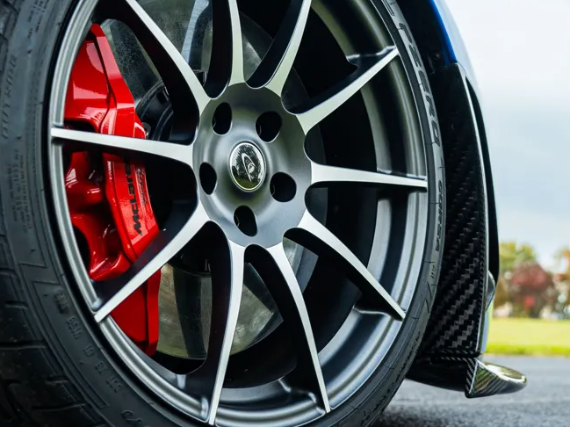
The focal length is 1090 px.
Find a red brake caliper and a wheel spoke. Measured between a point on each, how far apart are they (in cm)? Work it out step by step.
Red brake caliper: at (111, 186), depth ≈ 111.8 cm
Wheel spoke: at (223, 13), depth ≈ 115.2 cm
Gap across the image ≈ 21.4 cm
Depth gap = 115.2 - 111.8 = 3.4 cm
Total distance = sqrt(gap across the image^2 + depth gap^2) = sqrt(21.4^2 + 3.4^2) = 21.7 cm
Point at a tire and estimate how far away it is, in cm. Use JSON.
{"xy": [18, 246], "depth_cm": 93.9}
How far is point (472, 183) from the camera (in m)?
1.403
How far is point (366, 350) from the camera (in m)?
1.233
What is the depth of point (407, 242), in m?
1.307
